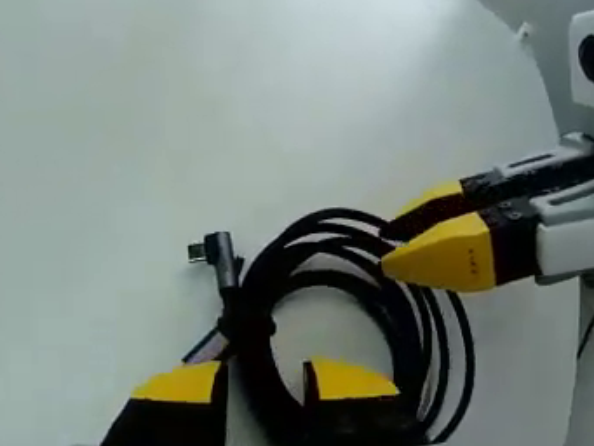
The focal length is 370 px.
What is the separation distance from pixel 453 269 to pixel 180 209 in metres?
0.12

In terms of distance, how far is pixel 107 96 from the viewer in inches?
6.70

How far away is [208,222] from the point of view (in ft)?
0.53

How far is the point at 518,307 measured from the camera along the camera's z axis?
0.23 metres

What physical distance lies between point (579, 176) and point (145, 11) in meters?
0.30

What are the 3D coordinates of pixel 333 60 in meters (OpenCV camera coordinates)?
(0.033, -0.136, 0.287)

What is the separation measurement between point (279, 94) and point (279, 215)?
3.70 inches

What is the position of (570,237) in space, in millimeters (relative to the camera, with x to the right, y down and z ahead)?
(99, 7, 106)

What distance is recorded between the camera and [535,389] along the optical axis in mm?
199

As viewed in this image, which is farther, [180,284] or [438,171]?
[438,171]

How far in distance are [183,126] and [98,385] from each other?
0.13 m

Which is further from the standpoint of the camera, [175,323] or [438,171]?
[438,171]

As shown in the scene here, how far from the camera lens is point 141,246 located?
0.463 feet

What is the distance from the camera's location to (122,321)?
4.84 inches

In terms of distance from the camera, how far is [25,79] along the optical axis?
15.1 centimetres

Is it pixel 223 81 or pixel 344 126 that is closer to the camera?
pixel 223 81

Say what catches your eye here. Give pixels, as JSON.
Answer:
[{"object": "coiled black cable", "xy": [349, 284]}]

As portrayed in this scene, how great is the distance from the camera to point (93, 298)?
0.12 metres
